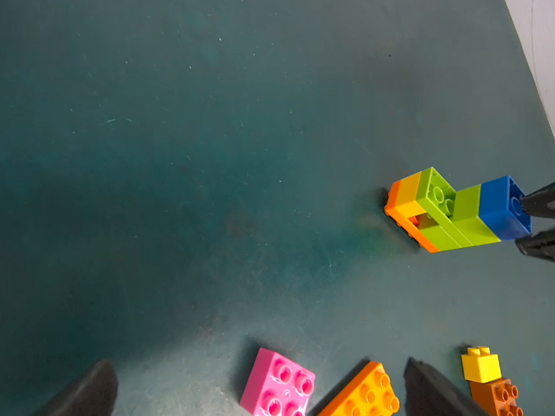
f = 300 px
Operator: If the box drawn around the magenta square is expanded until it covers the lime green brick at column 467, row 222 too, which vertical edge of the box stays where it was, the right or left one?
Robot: left
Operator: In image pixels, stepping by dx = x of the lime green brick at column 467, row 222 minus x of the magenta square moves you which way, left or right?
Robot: right
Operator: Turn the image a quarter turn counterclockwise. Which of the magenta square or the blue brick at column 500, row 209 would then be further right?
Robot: the magenta square
